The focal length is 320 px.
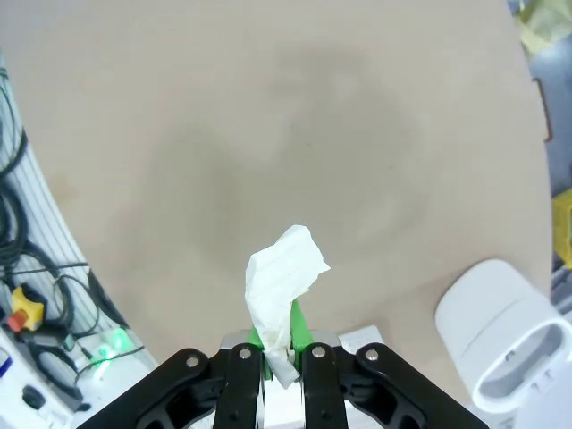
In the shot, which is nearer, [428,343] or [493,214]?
[493,214]

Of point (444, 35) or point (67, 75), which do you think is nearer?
point (444, 35)

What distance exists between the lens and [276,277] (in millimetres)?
116

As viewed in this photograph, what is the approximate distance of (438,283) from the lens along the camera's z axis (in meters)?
0.366

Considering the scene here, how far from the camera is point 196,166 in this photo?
0.323 m

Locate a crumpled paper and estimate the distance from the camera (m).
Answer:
(283,282), 0.117 m

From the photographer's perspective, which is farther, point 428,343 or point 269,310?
point 428,343

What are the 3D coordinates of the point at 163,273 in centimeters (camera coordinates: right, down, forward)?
(-15.0, 6.0, 37.2)

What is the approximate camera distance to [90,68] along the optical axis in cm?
28.4

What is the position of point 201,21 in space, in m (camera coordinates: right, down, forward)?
(-0.084, -0.198, 0.269)

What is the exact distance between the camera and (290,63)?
0.930 feet

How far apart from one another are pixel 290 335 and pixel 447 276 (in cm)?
31.7

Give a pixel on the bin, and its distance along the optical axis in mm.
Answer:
(502, 332), 255 mm

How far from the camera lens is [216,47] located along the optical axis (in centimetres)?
27.9

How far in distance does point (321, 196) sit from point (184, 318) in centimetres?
23.5

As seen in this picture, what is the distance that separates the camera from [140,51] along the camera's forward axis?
27.9 centimetres

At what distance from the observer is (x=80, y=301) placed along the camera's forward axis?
0.573m

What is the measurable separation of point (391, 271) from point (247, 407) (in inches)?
12.39

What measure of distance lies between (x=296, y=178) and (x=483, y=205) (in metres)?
0.219
